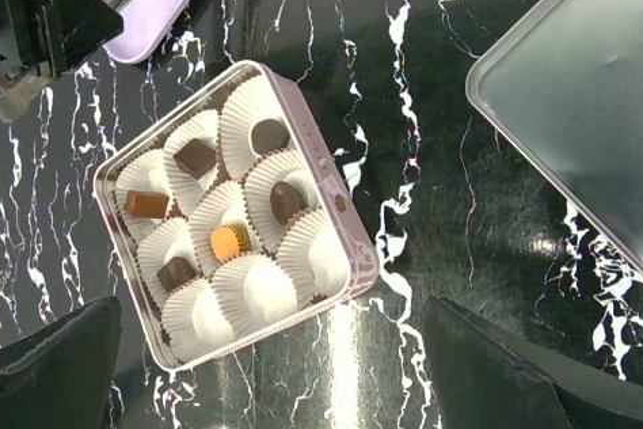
**Which image half, left or right, should the arm drop a lid in so it shares a side with the part of the lilac tray at x=151, y=14?**
left

**Say the lilac tray at x=151, y=14 is blown leftward. Does it drift toward the edge or the middle of the image?**
the edge

